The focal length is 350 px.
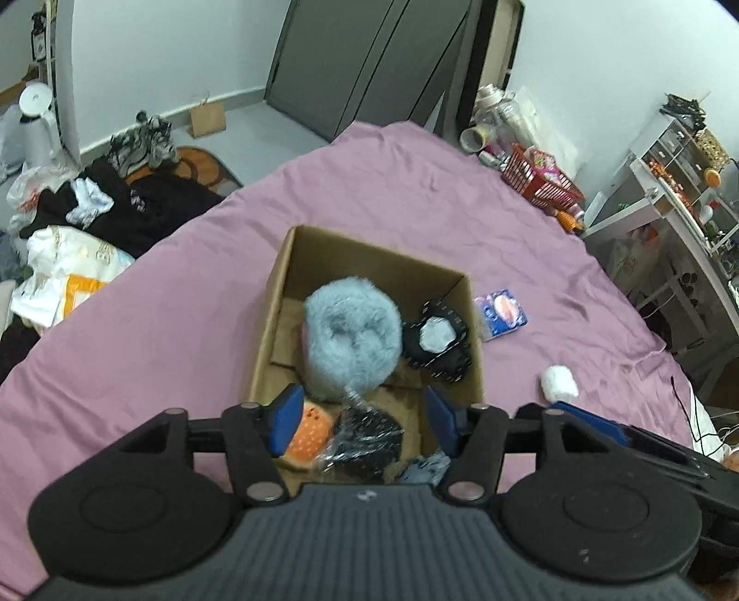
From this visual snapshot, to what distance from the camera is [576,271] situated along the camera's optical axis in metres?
0.529

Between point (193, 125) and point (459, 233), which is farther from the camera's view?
point (193, 125)

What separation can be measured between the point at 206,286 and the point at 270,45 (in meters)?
1.388

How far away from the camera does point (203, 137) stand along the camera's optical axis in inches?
42.48

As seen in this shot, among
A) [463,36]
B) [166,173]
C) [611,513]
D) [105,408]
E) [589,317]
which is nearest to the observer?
[611,513]

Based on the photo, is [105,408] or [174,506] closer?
[174,506]

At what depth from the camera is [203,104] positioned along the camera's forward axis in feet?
3.398

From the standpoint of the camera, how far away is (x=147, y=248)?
625mm

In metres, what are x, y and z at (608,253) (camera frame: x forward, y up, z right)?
(0.870, 0.171, 0.752)

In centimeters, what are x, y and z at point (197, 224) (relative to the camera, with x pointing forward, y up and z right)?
(31.7, 8.6, -17.4)

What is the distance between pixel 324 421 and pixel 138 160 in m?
1.118

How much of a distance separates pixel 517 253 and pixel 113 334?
1.702ft

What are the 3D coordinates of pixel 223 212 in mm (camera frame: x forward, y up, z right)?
(335, 102, -152)

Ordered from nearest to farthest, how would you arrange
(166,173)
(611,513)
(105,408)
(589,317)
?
(611,513) < (105,408) < (589,317) < (166,173)

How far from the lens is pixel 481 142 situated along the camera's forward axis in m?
0.723

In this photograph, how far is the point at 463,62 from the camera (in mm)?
585

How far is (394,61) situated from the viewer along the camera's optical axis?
98.4cm

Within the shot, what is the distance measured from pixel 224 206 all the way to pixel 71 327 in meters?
0.207

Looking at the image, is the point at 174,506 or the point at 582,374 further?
the point at 582,374

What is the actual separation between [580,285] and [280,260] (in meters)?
0.493

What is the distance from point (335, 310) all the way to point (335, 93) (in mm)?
1271

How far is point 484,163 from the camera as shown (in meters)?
0.732

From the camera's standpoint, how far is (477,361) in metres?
0.238
